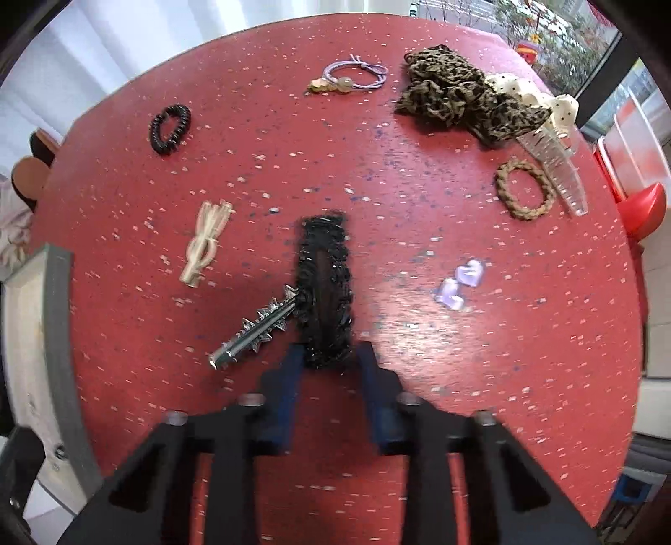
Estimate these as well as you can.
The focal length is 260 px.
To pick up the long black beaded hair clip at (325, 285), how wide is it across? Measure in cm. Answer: 2.4 cm
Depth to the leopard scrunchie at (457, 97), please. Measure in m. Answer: 0.108 m
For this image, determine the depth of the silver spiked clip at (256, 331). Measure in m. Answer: 0.106 m
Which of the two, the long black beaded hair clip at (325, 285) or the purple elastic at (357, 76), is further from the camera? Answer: the purple elastic
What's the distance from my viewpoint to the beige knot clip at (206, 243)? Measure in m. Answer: 0.123 m
